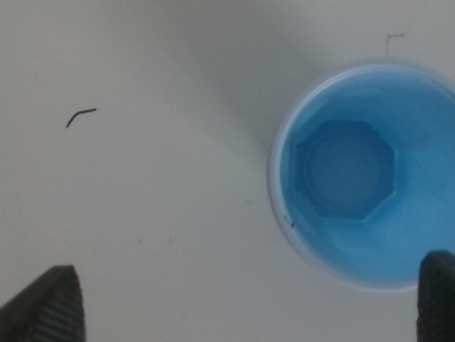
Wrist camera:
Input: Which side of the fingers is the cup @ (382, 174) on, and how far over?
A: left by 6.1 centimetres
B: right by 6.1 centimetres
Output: B
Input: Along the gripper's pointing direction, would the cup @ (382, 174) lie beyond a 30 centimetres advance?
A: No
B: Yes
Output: A
